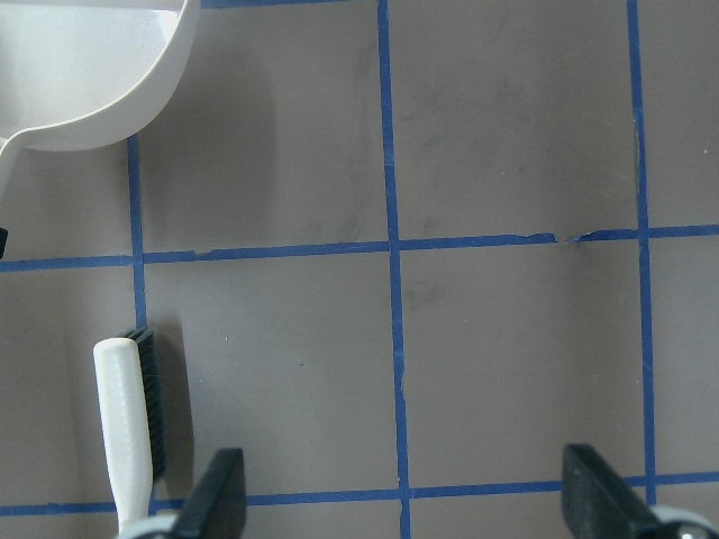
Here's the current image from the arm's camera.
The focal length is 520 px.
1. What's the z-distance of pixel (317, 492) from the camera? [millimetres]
500 mm
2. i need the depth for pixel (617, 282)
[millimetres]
494 mm
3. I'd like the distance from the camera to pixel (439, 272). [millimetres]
494 mm
